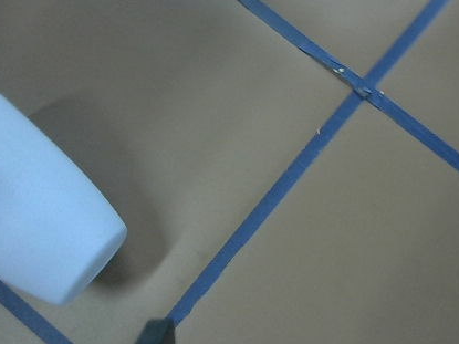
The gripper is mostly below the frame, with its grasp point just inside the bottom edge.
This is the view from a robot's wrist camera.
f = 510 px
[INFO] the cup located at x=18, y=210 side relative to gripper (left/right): Left
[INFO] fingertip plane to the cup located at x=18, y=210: 4in
